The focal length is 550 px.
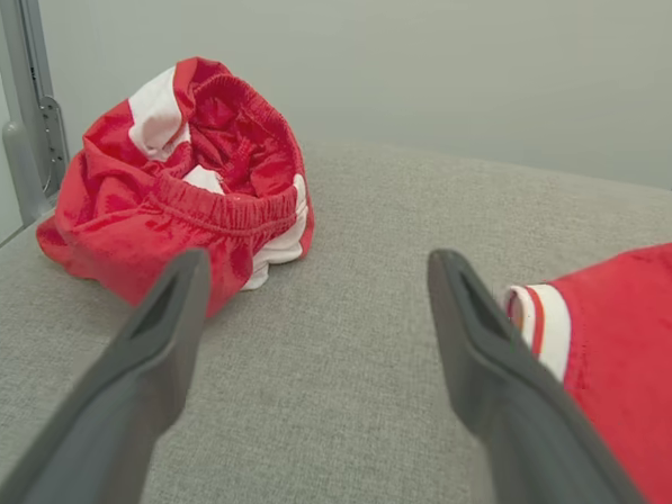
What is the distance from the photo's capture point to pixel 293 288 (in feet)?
1.02

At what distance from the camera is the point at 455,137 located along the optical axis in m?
0.80

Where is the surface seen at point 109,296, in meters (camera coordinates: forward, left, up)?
(0.299, 0.126, -0.025)

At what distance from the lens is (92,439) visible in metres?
0.07

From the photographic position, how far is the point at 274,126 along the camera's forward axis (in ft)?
1.23

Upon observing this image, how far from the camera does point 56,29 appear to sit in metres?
0.82

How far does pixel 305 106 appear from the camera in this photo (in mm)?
814

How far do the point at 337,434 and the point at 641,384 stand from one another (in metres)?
0.12

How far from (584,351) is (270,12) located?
66.7 centimetres

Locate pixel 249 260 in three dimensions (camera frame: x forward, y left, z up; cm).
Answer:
(27.7, 4.4, -0.4)

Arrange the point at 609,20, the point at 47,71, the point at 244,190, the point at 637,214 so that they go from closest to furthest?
the point at 244,190 → the point at 637,214 → the point at 609,20 → the point at 47,71

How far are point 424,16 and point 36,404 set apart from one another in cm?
66.3

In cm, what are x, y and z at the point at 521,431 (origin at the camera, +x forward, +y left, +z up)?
(7.6, -2.5, -2.4)

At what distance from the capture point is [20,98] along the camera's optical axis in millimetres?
760

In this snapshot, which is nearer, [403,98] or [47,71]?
[403,98]

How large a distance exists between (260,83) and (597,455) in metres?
0.80

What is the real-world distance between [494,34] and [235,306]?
0.58 m

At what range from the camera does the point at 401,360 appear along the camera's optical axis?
0.902 ft

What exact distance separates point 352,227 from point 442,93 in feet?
1.53

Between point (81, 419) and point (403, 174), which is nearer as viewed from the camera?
point (81, 419)

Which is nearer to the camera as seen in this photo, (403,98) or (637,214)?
(637,214)

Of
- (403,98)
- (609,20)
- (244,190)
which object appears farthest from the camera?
(403,98)

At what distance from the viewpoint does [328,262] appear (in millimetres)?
334
